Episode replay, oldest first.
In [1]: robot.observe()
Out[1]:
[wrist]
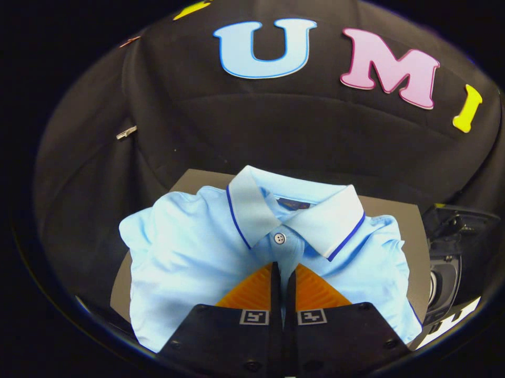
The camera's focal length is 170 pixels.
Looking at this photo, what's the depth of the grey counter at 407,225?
About 14.8 centimetres.
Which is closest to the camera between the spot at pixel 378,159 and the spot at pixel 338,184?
The spot at pixel 378,159 is closer.
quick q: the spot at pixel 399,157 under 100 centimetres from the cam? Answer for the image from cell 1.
Yes.
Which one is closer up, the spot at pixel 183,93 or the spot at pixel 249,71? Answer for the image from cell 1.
The spot at pixel 249,71 is nearer the lens.
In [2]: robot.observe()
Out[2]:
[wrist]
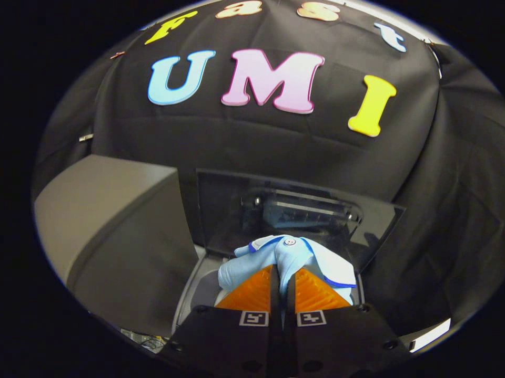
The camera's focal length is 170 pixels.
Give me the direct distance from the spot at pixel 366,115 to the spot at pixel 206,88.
Around 65.2 centimetres.
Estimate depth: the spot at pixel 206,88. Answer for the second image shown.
That's 57.1 centimetres.
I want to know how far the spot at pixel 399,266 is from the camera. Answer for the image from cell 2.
About 52.8 centimetres from the camera.
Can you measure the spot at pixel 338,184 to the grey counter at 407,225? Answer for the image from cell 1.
Straight line: 59.0 centimetres.
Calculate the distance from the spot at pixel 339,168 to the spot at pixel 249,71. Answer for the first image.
About 55.0 centimetres apart.
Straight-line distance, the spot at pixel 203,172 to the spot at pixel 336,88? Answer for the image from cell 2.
~59.9 centimetres
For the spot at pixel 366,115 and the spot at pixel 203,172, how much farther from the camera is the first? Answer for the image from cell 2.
Estimated 23.5 centimetres.
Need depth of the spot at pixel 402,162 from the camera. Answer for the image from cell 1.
Close to 50.5 centimetres.
